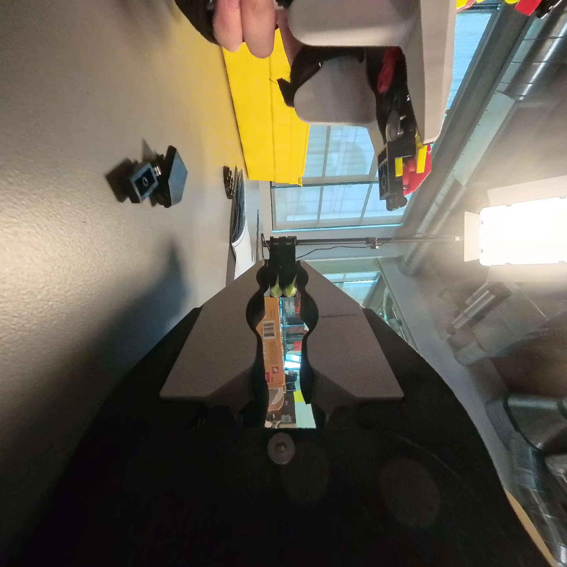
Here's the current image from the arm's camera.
[INFO] point (469,262) depth from viewpoint: 9.2 feet
[INFO] depth of point (309,178): 10.3 feet
[INFO] point (495,434) or point (518,78) in front: point (518,78)
[INFO] viewer distance to point (223,174): 0.8 feet
[INFO] distance camera to point (418,279): 11.4 feet
